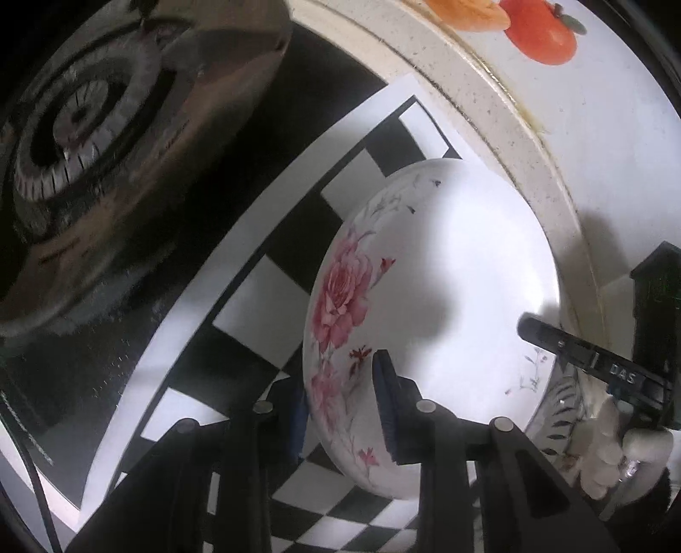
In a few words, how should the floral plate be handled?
Grip its rim gently.
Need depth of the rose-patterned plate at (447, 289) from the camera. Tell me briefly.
Estimated at 13.7cm.
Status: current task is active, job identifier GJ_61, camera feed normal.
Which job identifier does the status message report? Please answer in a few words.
GJ_61
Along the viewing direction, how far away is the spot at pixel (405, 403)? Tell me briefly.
Estimated at 7.6cm.
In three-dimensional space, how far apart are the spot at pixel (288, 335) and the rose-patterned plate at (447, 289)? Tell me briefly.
Looks like 8.9cm.
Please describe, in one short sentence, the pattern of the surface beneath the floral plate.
The surface has a black-and-white chequered pattern.
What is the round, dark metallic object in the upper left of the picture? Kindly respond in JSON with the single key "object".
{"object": "stove burner"}
